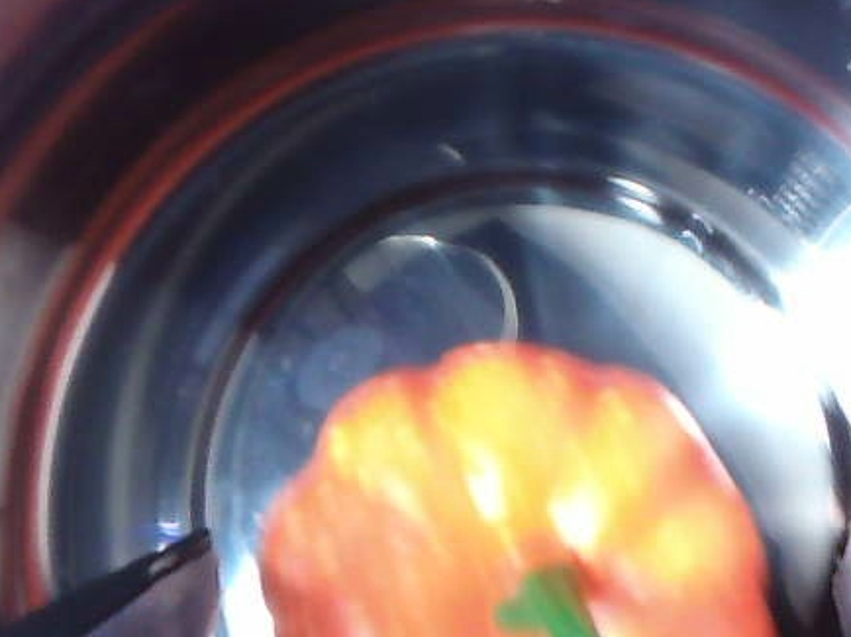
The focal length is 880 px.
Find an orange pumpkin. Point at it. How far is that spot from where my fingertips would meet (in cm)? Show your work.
Where the fingertips would meet: pixel (530, 554), depth ≈ 13.4 cm
Orange pumpkin: pixel (487, 485), depth ≈ 10.7 cm
Forward = object depth - fingertip depth = 10.7 - 13.4 = -2.7 cm
Right of the fingertips ≈ -0.5 cm
Down from the fingertips ≈ -1.4 cm
Total distance = sqrt(forward^2 + right^2 + down^2) = sqrt((-2.7)^2 + (-0.5)^2 + (-1.4)^2) = 3.1 cm
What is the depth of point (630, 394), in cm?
11.6
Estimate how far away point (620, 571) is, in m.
0.104
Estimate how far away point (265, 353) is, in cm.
15.3
